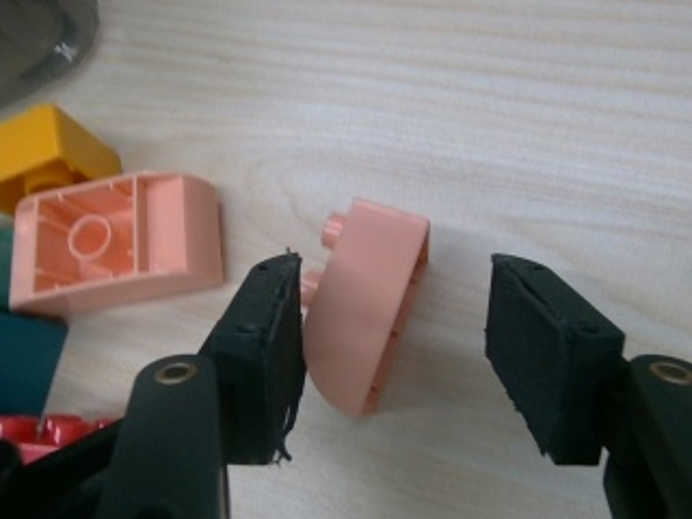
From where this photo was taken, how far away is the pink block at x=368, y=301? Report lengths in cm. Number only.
9.8
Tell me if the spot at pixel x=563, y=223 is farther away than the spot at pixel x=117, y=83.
No.
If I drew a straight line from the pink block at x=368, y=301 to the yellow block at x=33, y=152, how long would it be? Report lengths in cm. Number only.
10.7
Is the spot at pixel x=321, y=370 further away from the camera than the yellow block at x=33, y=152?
No.
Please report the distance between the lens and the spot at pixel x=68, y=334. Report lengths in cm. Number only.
15.1
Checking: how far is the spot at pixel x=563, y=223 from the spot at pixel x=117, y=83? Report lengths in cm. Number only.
16.4
